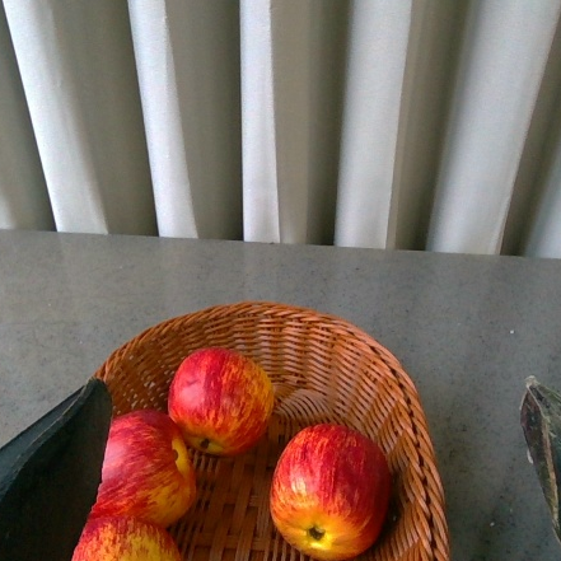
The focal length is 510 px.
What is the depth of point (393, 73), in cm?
55.6
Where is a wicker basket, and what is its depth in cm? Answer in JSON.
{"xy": [332, 373], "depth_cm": 41.7}
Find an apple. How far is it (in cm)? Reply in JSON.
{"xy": [330, 496], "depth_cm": 27.2}
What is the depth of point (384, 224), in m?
0.66
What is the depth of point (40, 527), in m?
0.07
